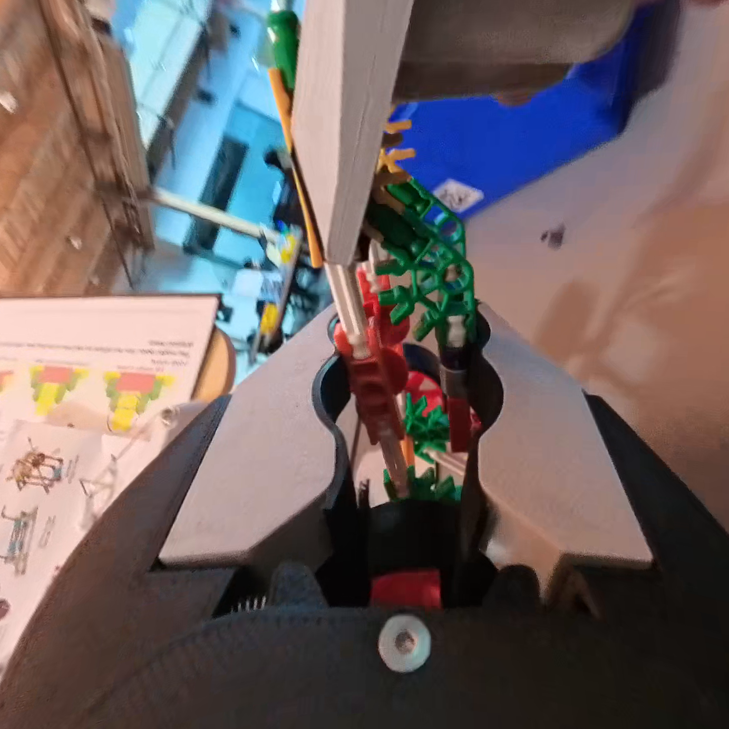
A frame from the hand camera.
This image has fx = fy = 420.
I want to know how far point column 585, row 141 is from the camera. It's roughly 8.6 inches from the lens.
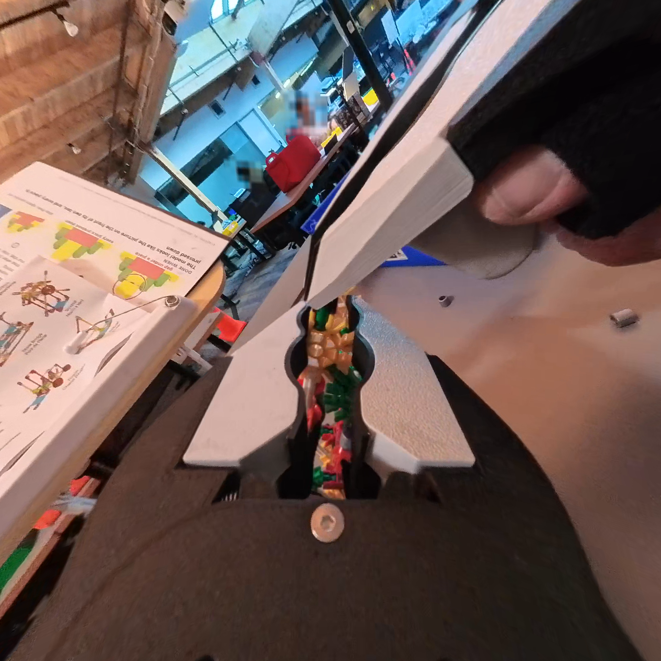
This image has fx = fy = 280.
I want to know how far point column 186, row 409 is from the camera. It's roughly 3.0 inches from the lens.
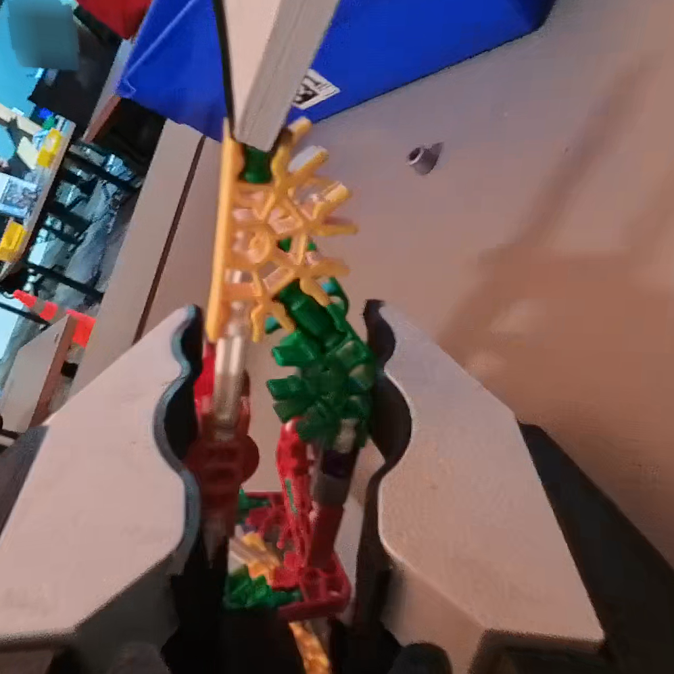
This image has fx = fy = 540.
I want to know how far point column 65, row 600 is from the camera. It's roughly 2.4 inches from the lens.
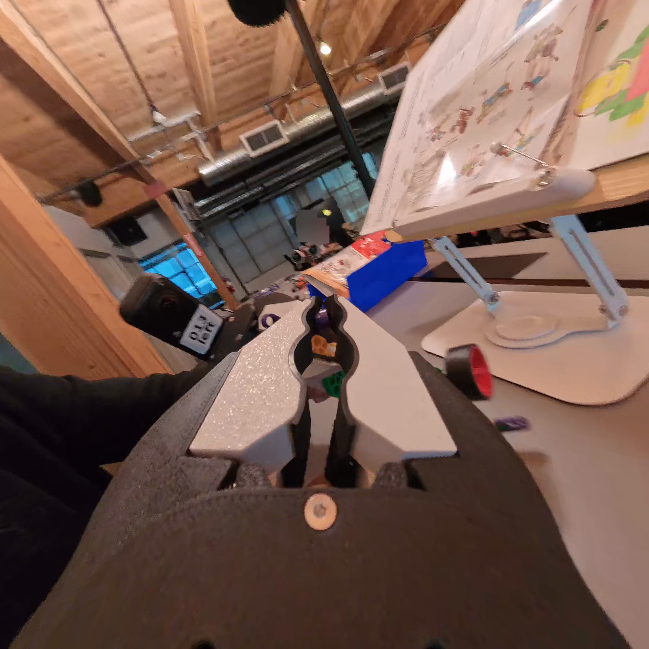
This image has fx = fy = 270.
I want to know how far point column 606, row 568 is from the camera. It's roughly 5.6 inches from the lens.
